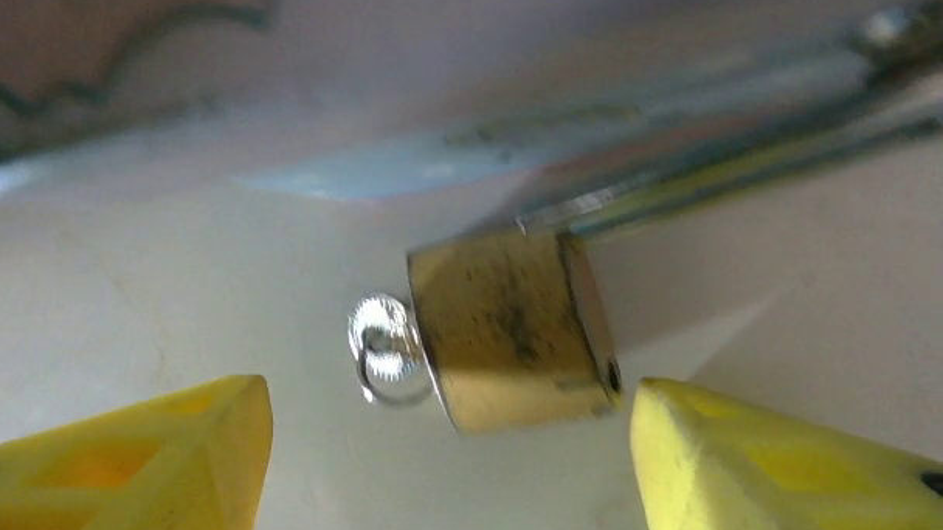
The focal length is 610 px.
To center the gripper on the key located at (385, 349), go left or right?
left
I need the approach-axis distance from the fingertips to the key located at (385, 349).
15 mm
How much must you move, and which ways, to put your fingers on the padlock located at (509, 329)?
8 mm right, 14 mm up, 1 mm forward
